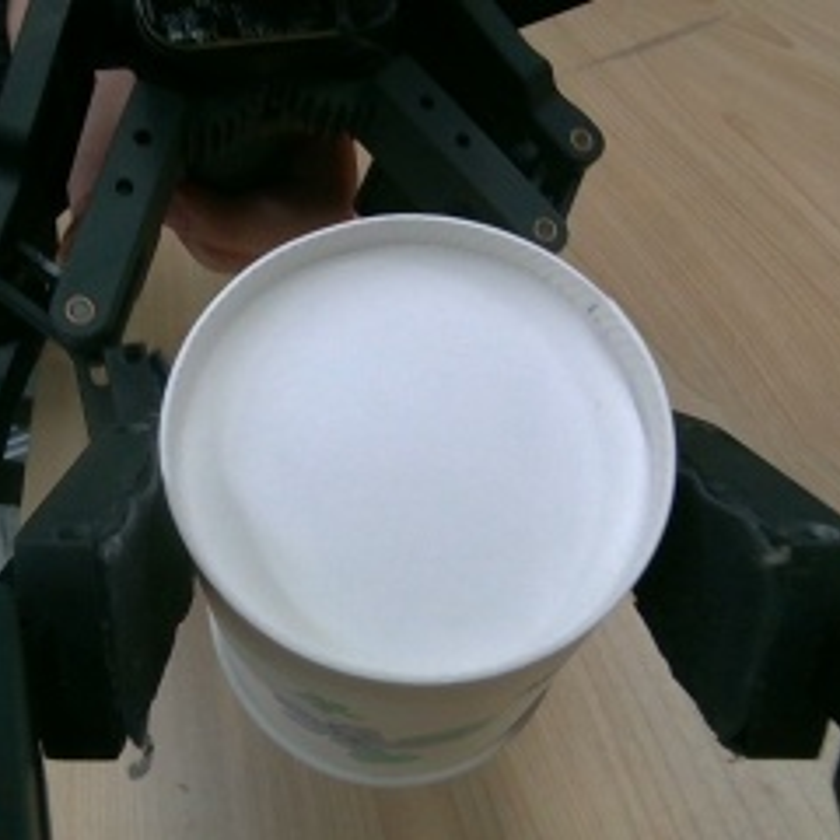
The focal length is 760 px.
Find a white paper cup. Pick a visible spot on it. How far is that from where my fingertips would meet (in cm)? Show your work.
Where the fingertips would meet: at (401, 464), depth ≈ 11.2 cm
White paper cup: at (418, 446), depth ≈ 7.9 cm
Ahead = object depth - fingertip depth = 7.9 - 11.2 = -3.3 cm
Right of the fingertips ≈ -0.1 cm
Down from the fingertips ≈ -0.4 cm
Total distance = √(ahead² + right² + down²) = √((-3.3)² + (-0.1)² + (-0.4)²) = 3.3 cm
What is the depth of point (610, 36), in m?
0.43
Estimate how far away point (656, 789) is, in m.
0.18
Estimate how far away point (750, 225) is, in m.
0.30
